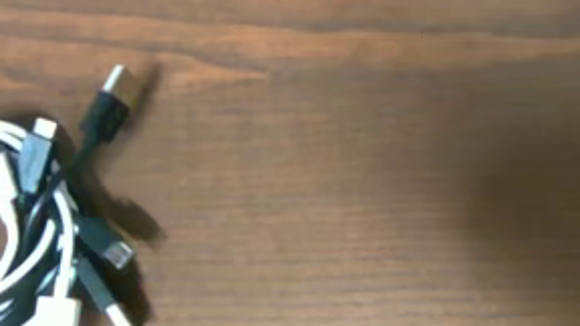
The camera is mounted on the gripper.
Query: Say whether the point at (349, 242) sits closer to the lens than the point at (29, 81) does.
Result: yep
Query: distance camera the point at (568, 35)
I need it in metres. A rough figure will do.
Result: 0.25 meters
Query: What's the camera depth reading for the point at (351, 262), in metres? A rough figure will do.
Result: 0.25 meters
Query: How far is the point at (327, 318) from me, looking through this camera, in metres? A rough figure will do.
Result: 0.24 meters
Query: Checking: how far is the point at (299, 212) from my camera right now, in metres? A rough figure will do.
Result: 0.26 meters
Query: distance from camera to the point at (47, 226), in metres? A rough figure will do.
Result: 0.26 meters
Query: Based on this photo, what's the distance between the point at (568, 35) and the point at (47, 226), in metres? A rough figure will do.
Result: 0.21 meters
